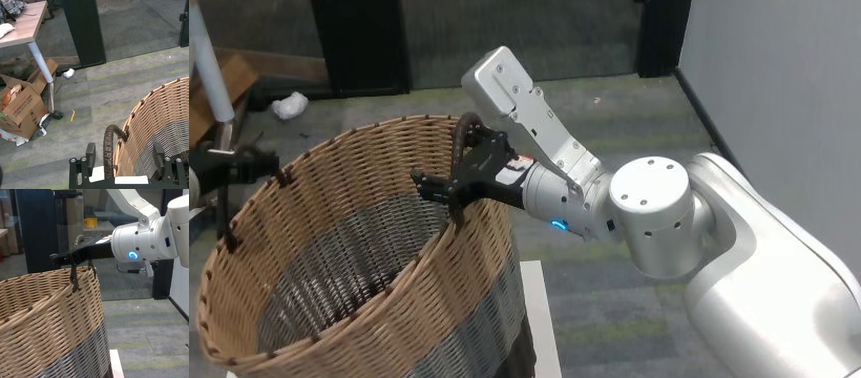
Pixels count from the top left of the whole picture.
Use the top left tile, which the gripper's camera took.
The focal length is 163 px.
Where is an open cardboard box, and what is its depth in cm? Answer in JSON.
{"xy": [19, 103], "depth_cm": 112.3}
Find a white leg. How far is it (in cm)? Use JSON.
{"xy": [42, 70], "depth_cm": 136.5}
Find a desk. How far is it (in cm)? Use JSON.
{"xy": [27, 25], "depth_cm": 94.5}
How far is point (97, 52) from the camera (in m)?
1.74
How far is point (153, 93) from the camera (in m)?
0.36
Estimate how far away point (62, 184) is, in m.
1.03
